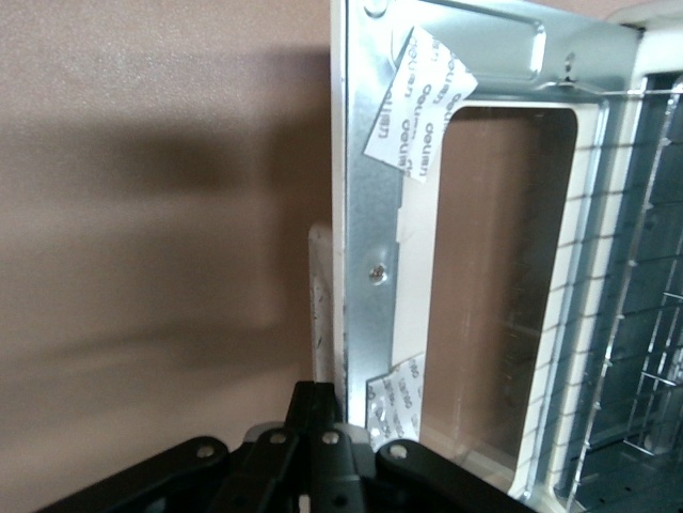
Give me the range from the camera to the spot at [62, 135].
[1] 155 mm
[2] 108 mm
[1]
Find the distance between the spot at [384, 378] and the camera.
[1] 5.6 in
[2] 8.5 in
[1]
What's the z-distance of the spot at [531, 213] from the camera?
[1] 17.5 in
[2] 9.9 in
[2]
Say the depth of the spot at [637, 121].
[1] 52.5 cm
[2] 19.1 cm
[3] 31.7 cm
[2]
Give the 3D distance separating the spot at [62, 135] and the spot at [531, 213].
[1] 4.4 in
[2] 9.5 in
[2]
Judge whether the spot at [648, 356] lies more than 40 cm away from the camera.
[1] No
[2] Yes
[1]
